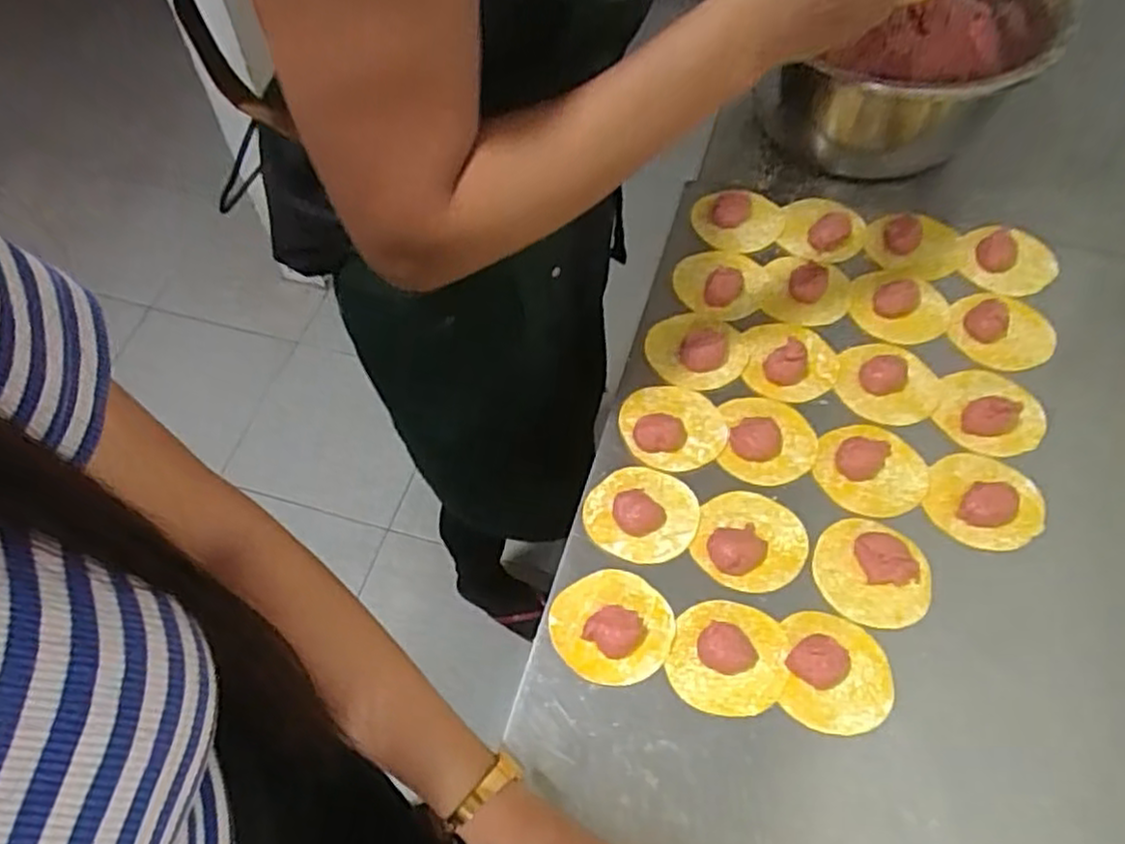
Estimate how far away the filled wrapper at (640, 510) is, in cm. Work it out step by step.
Endpoints: (580, 514), (700, 514)
Physical size ~ 9.2 cm
Apparent size = 700 - 580 = 120 px
Focal length ~ 740 px
Distance = focal length * physical size / apparent size = 740 * 9.2 / 120 = 56.7 cm
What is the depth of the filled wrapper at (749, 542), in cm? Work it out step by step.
Endpoints: (689, 545), (810, 545)
Physical size ~ 9.0 cm
Apparent size = 810 - 689 = 121 px
Distance = focal length * physical size / apparent size = 740 * 9.0 / 121 = 55.0 cm
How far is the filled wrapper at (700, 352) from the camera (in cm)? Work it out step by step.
Endpoints: (643, 352), (746, 352)
Physical size ~ 8.9 cm
Apparent size = 746 - 643 = 103 px
Distance = focal length * physical size / apparent size = 740 * 8.9 / 103 = 63.9 cm
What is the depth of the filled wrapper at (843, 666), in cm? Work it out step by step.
Endpoints: (835, 615), (835, 736)
Physical size ~ 8.2 cm
Apparent size = 736 - 615 = 121 px
Distance = focal length * physical size / apparent size = 740 * 8.2 / 121 = 50.1 cm
